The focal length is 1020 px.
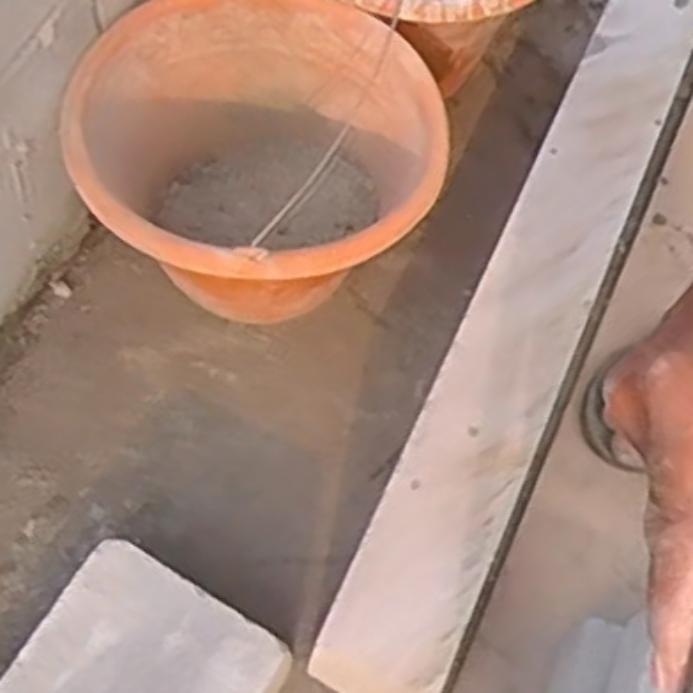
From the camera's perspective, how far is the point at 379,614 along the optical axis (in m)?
0.592

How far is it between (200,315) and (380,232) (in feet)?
0.731

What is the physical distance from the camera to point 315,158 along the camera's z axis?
32.18 inches

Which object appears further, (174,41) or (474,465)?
(174,41)

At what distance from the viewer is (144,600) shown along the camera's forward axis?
2.152ft

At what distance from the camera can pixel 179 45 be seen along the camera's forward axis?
766mm

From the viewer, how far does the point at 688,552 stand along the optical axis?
11.44 inches

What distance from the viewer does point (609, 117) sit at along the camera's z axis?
0.759 metres

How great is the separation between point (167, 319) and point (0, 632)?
0.877ft

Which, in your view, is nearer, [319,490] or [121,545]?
[121,545]

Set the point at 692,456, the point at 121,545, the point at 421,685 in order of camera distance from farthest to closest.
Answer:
the point at 121,545
the point at 421,685
the point at 692,456

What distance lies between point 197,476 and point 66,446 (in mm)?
102

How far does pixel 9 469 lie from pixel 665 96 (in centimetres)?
57.0

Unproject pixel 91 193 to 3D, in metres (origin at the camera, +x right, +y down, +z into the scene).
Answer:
(-0.168, -0.101, 0.670)

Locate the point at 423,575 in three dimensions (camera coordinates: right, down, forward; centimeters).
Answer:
(4.5, 13.4, 60.5)

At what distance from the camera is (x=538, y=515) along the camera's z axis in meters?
0.740

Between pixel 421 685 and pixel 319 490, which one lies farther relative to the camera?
pixel 319 490

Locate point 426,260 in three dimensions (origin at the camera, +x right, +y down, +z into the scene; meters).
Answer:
(0.068, -0.072, 0.862)

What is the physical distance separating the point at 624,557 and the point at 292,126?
16.67 inches

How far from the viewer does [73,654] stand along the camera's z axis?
64.5 cm

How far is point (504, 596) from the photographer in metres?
0.725

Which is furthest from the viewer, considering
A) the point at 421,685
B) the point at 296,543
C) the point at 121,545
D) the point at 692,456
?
the point at 296,543

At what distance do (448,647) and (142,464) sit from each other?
294mm
